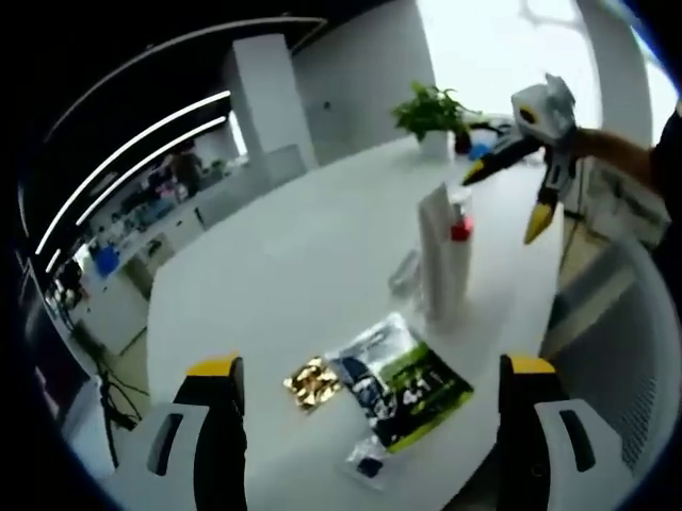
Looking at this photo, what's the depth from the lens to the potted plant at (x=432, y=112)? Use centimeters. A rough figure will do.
80
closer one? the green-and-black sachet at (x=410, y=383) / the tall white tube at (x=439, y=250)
tall white tube
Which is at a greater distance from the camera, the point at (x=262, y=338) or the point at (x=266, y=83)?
point at (x=266, y=83)
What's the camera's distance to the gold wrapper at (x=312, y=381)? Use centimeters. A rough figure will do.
26
